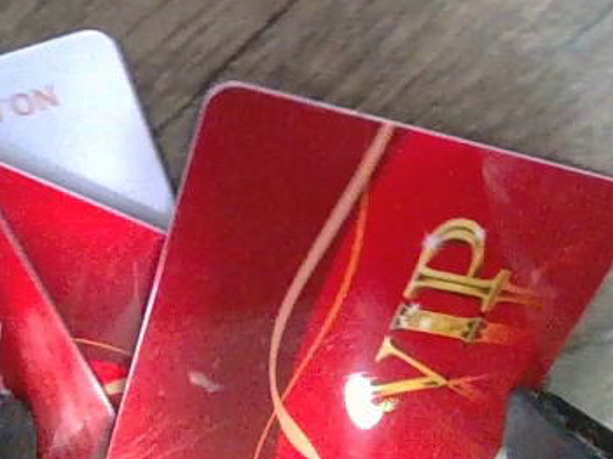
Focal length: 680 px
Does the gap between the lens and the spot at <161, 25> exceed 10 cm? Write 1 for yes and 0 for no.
0
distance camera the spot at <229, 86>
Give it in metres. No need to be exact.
About 0.07 m
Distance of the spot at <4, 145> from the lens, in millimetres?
About 76 mm
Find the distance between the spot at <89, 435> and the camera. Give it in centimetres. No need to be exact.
About 9 cm
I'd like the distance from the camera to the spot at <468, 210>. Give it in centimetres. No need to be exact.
About 8 cm
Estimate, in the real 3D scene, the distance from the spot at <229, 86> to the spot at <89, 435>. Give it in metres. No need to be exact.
About 0.05 m
